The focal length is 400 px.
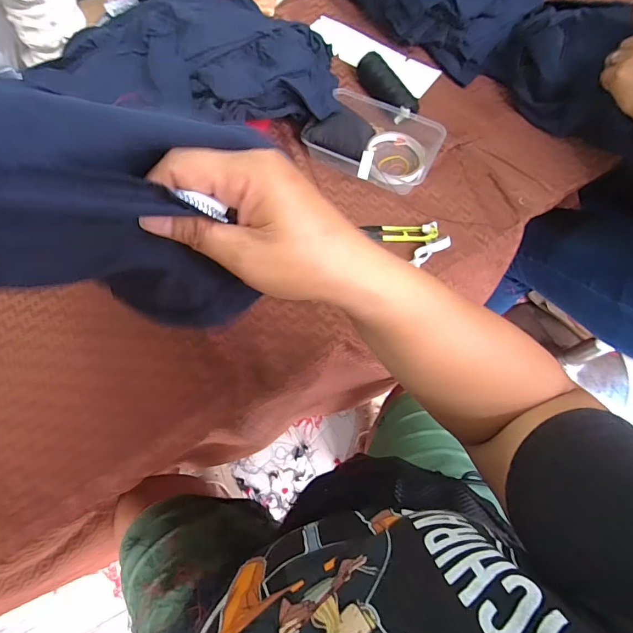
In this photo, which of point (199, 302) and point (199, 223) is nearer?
point (199, 223)

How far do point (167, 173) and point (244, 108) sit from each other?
36.6cm

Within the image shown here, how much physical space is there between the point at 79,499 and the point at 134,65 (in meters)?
0.51

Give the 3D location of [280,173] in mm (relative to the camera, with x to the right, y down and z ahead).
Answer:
(-17, -66, 180)

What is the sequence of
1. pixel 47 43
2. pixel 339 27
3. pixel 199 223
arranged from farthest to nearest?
pixel 339 27, pixel 47 43, pixel 199 223

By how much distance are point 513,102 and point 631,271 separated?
1.005ft

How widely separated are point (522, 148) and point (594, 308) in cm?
28.4

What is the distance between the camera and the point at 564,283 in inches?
26.93

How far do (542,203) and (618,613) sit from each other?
0.51 m

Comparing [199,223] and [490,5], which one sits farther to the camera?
[490,5]

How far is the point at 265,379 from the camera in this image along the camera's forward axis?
1.377ft

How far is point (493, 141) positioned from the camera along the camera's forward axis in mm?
586

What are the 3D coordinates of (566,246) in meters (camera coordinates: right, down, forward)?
(0.409, -0.116, 0.668)

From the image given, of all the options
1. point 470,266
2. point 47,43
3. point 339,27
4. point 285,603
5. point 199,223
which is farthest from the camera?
point 339,27

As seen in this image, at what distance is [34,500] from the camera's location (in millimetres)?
358

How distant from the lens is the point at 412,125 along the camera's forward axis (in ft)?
1.89

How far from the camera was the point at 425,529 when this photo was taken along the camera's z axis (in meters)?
0.24

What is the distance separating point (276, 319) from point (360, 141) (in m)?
0.27

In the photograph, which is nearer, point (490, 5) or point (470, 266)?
point (470, 266)

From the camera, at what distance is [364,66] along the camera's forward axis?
0.58 meters

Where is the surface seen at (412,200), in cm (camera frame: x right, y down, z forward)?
(12.7, -15.7, 53.7)

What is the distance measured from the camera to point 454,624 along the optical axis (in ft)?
0.62

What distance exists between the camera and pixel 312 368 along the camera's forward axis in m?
0.44
